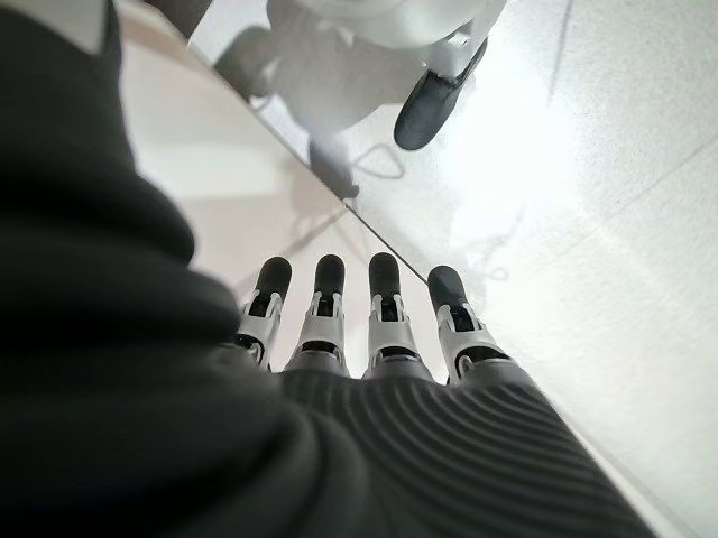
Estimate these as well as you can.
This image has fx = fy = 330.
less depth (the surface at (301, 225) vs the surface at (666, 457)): surface at (301, 225)
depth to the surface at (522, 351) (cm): 60.5
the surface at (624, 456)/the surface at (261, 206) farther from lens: surface at (624, 456)
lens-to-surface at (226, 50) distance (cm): 58.0
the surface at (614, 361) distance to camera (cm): 56.9
